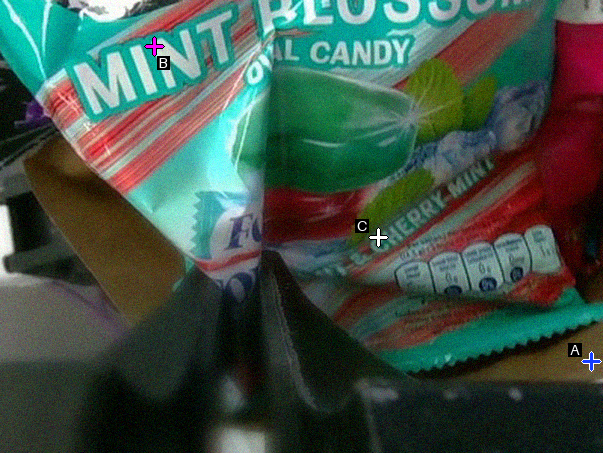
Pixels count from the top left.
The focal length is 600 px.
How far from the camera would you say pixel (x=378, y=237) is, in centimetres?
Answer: 16.4 cm.
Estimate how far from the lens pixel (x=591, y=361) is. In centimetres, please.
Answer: 14.8 cm.
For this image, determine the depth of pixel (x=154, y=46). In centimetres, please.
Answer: 10.7 cm.
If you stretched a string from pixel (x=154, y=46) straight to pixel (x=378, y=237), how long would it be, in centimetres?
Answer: 8.3 cm.
